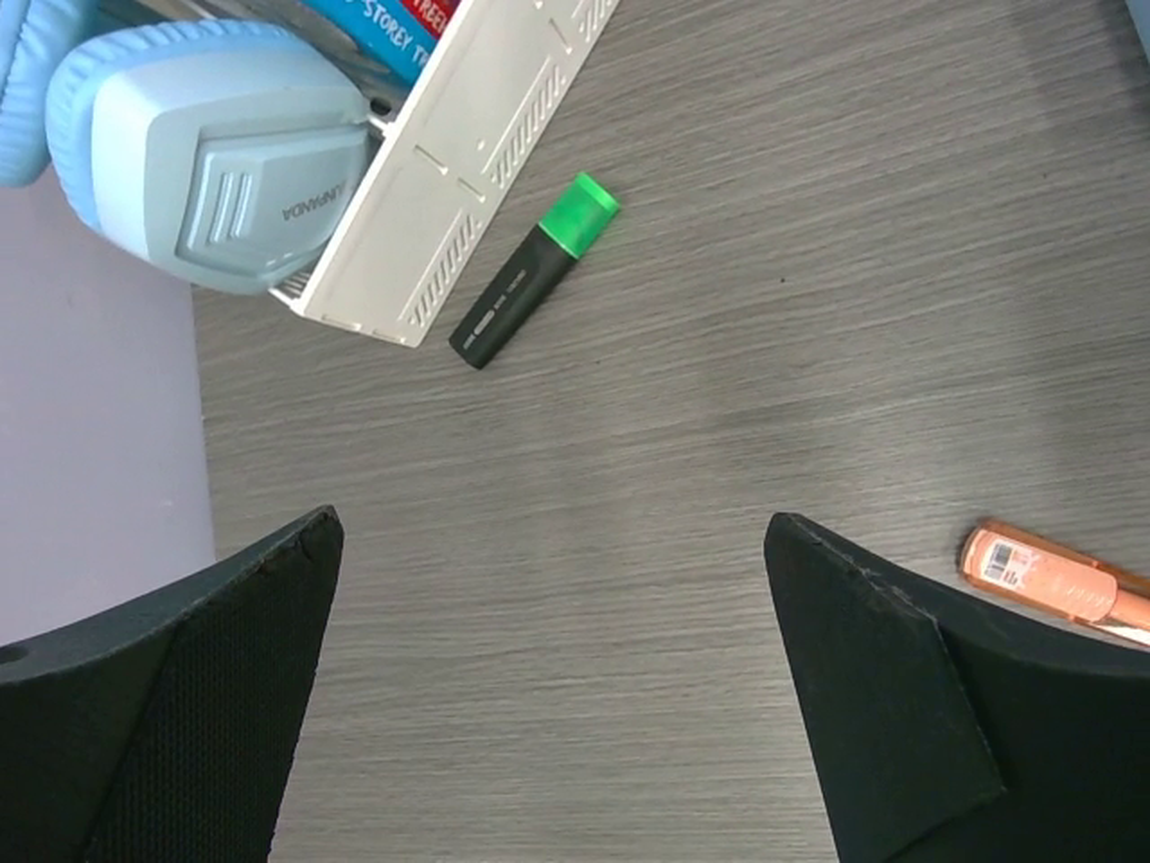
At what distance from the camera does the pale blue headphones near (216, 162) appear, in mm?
around 224mm
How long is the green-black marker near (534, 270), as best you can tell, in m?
around 0.103m
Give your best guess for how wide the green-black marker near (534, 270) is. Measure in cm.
around 2.5cm
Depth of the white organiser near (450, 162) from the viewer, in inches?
around 12.2in
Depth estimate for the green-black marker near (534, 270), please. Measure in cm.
around 33.4cm
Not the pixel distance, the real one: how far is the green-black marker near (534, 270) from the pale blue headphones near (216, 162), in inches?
around 5.7in
